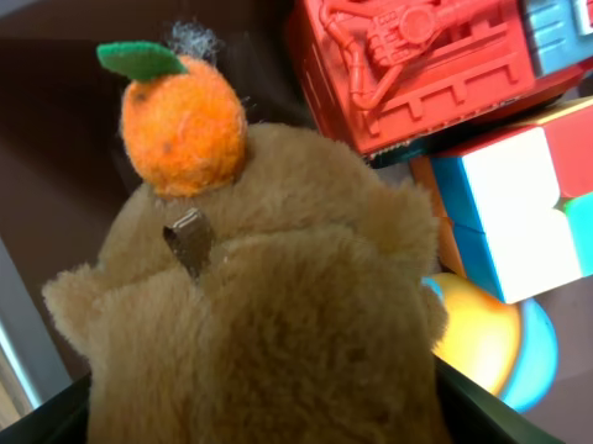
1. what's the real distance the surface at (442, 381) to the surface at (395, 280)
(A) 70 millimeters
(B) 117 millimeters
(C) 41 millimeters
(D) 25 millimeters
(D) 25 millimeters
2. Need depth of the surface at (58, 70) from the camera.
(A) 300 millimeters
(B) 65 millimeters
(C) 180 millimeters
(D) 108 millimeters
(D) 108 millimeters
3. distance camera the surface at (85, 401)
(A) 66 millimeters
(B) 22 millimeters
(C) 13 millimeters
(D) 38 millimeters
(A) 66 millimeters
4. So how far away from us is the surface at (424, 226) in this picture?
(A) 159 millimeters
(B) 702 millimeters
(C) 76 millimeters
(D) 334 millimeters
(C) 76 millimeters
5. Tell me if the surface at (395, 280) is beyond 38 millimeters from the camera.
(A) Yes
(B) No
(A) Yes
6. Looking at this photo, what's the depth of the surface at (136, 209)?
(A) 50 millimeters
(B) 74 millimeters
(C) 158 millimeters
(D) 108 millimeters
(B) 74 millimeters
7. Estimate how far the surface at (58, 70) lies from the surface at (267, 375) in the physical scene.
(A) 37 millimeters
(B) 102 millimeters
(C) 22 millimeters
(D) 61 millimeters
(B) 102 millimeters
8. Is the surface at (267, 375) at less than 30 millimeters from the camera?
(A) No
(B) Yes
(A) No
